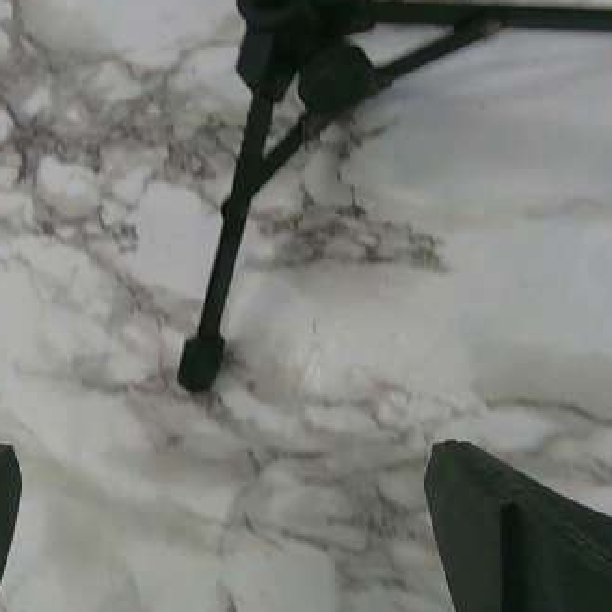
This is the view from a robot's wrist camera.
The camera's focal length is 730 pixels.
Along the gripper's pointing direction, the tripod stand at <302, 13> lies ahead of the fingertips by 119 millimeters.
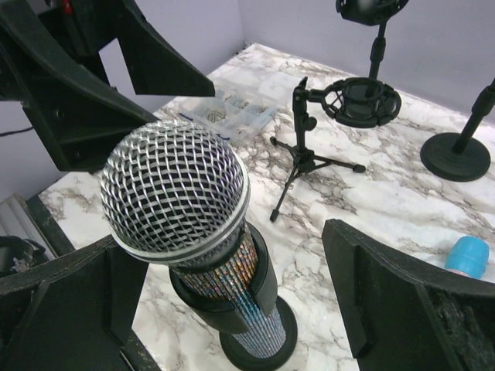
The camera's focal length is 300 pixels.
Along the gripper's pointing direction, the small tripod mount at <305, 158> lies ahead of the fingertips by 293 millimeters.
